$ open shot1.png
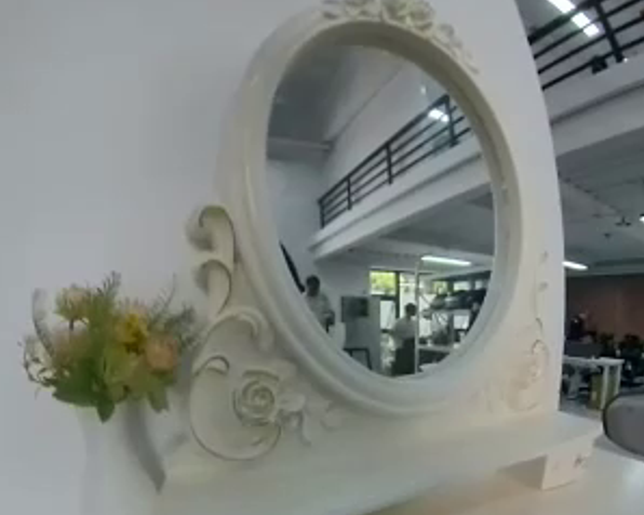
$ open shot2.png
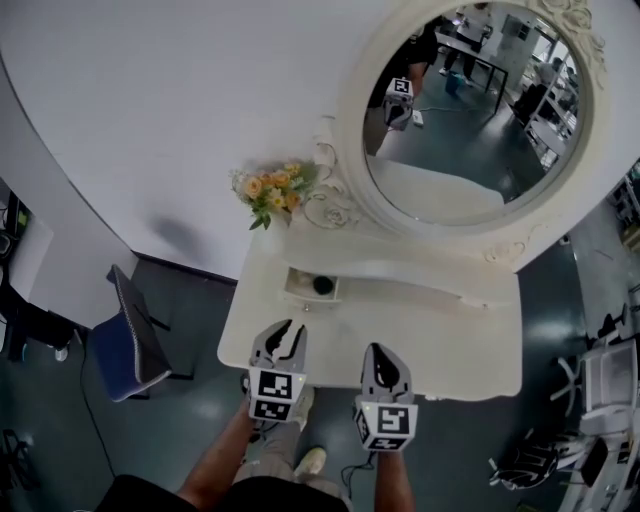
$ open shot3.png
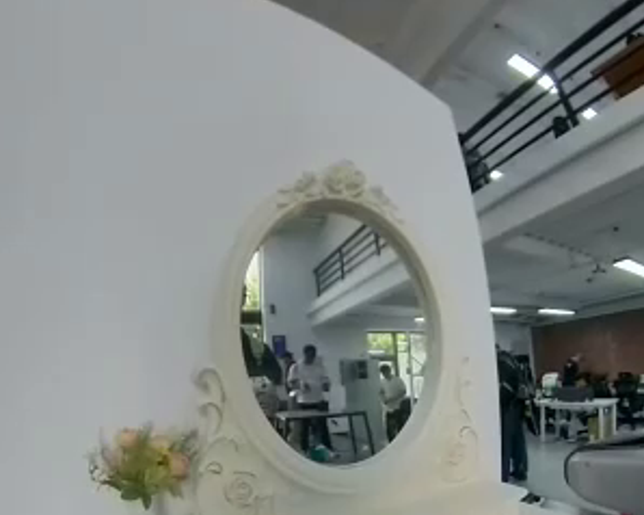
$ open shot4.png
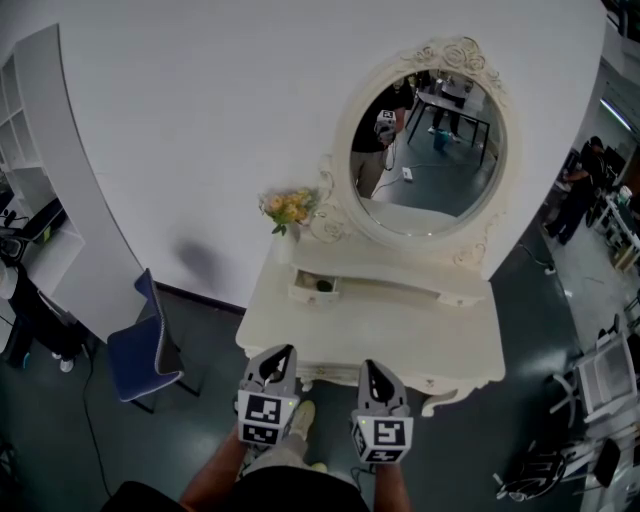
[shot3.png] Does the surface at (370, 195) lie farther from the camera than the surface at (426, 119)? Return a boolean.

false

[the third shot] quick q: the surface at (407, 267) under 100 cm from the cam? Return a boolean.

true

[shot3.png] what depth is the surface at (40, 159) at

56.6 cm.

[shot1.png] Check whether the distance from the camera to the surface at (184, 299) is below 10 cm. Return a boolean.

false

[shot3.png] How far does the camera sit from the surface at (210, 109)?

It's about 74.0 cm away.

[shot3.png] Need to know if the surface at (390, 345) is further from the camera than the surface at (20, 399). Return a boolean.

true

